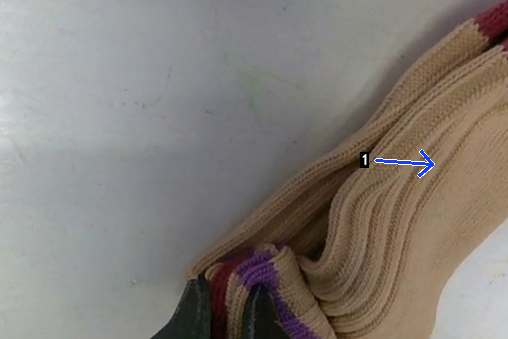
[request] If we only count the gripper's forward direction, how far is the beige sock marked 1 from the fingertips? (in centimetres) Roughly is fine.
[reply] 3 centimeters
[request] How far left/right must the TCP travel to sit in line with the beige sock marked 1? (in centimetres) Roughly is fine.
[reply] right: 6 centimeters
